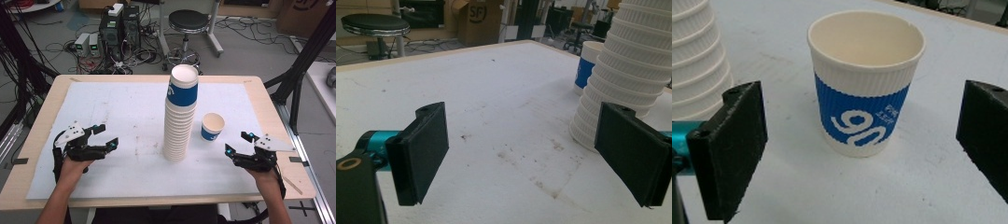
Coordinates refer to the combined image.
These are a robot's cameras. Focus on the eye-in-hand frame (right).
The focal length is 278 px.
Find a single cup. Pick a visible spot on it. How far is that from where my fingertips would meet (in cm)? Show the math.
Where the fingertips would meet: pixel (861, 129), depth ≈ 11.2 cm
Single cup: pixel (866, 82), depth ≈ 15.9 cm
Ahead = object depth − fingertip depth = 15.9 − 11.2 = 4.7 cm
Right of the fingertips ≈ 0.6 cm
Down from the fingertips ≈ -2.4 cm
Total distance = √(ahead² + right² + down²) = √(4.7² + 0.6² + (-2.4)²) = 5.3 cm
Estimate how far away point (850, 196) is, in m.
0.19
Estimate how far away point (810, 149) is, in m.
0.22
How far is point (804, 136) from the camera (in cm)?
23.5
